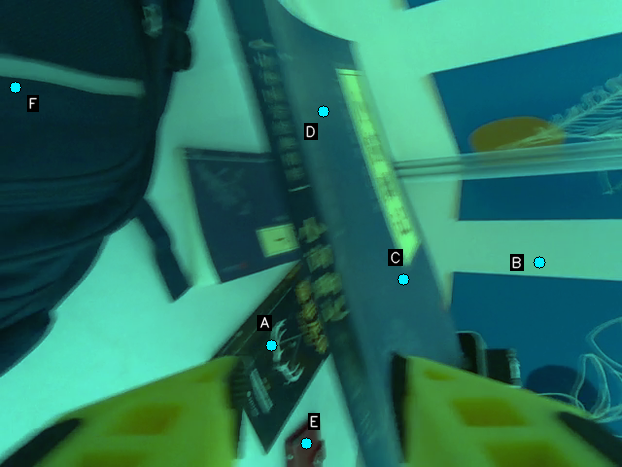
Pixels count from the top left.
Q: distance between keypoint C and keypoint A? Just about 31.8 centimeters.
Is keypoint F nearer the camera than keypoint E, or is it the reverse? It's keypoint F.
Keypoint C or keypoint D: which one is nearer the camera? Keypoint D is closest.
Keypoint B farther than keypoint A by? Close to 25.4 centimeters.
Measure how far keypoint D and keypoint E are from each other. It comes to 50.8 centimeters.
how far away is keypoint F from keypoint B Roughly 78.1 centimeters.
